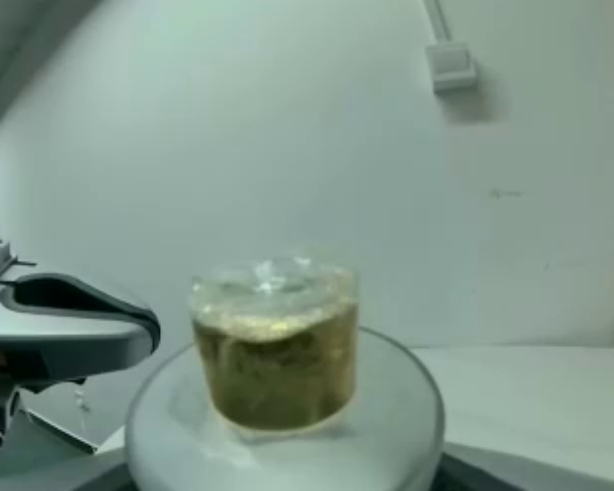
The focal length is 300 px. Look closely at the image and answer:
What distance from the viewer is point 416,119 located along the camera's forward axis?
0.610m

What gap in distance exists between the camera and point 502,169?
21.94 inches

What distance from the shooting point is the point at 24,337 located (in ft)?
0.322

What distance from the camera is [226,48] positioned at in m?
0.761

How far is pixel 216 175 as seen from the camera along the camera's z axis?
795mm

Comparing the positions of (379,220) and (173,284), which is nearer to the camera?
(379,220)

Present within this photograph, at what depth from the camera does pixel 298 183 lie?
71.4cm

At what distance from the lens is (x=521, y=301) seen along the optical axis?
1.814 ft

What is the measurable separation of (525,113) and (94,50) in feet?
4.898

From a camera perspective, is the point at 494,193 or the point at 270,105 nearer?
the point at 494,193

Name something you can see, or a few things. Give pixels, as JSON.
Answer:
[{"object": "clear cap", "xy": [284, 472]}]

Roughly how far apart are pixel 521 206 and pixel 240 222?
2.137 feet

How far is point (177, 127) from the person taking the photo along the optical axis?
83.7 cm

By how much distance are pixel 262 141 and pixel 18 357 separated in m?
0.715

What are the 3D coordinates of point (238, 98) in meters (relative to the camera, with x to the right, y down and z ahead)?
(-0.175, -0.394, 0.757)

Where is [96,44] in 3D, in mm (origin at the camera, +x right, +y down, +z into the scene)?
(-846, -871, 986)

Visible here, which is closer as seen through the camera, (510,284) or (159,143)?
(510,284)

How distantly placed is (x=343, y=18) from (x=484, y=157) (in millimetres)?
451
